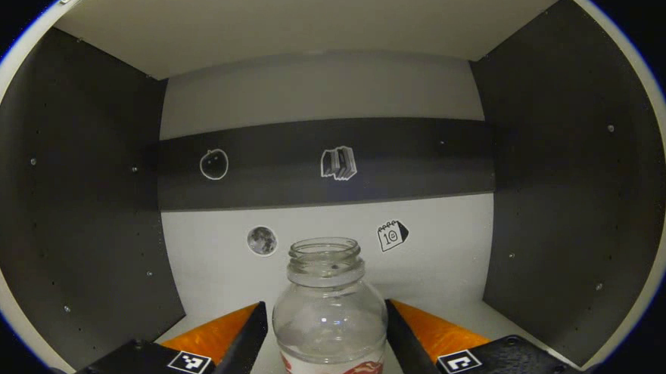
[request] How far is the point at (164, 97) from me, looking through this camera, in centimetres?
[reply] 26.8
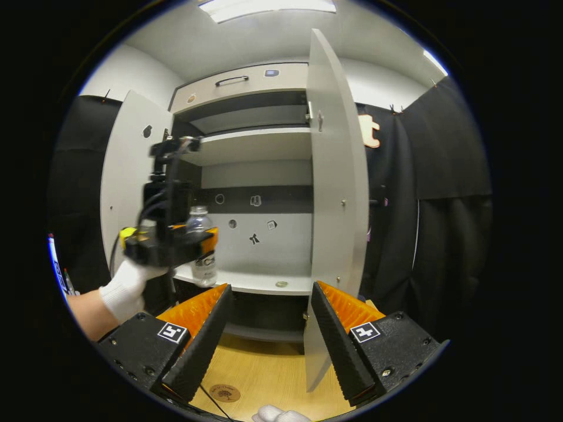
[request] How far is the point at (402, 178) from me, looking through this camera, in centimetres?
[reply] 88.5
